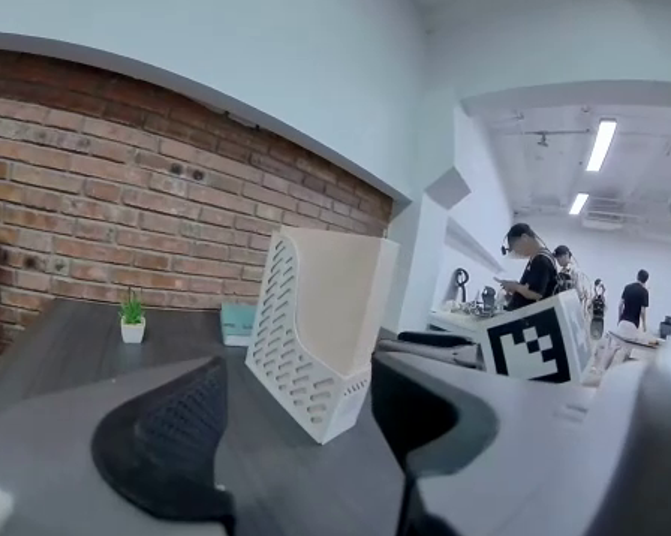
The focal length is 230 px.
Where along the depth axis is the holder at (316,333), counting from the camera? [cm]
34.5 cm.

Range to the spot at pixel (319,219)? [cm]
96.8 cm.

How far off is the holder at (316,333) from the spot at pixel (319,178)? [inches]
29.7 in.

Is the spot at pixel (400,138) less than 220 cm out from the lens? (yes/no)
Yes.

